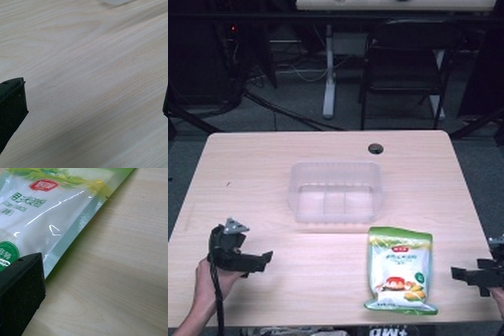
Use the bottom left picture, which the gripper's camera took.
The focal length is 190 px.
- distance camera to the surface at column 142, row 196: 6 inches
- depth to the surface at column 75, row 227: 6 inches
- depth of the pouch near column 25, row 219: 7 inches
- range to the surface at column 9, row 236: 6 inches
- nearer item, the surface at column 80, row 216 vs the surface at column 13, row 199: the surface at column 80, row 216
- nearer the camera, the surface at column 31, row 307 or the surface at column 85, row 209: the surface at column 31, row 307
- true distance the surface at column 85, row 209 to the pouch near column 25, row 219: 2 inches
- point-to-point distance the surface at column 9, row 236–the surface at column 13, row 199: 2 inches
